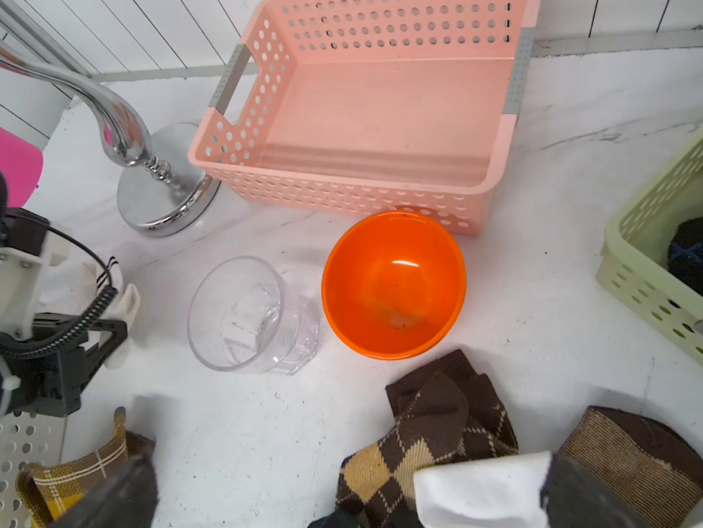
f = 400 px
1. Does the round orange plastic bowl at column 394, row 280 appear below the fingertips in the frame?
No
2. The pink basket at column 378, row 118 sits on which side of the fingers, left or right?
Right
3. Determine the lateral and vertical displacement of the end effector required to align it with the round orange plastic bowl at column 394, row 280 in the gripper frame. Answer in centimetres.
Right: 3.6 cm and down: 8.4 cm
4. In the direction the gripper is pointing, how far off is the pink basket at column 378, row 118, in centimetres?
Approximately 39.1 cm
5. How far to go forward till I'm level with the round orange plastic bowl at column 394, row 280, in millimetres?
Approximately 235 mm
